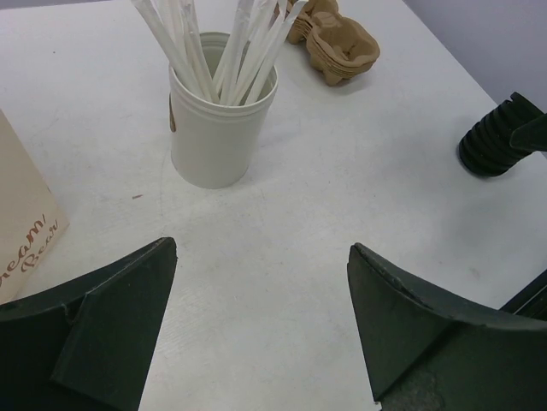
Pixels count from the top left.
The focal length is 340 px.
**Question:** What distance is there between the cream paper bag at (20, 231) and the surface at (110, 134) (centimetres)? Digits only.
**Answer:** 18.6

**Question:** hey which is further back, the surface at (262, 365) or the cream paper bag at (20, 231)
**Answer:** surface at (262, 365)

**Question:** how far away is the surface at (452, 138) from the surface at (439, 271)
Report lengths in centimetres. Digits only.
**Answer:** 26.4

**Question:** Estimate how far from the lens the surface at (537, 185) is. Report lengths in centimetres. Digits only.
**Answer:** 59.6

**Question:** Are the camera and the surface at (372, 146) separated by more than 24 centimetres?
**Answer:** yes

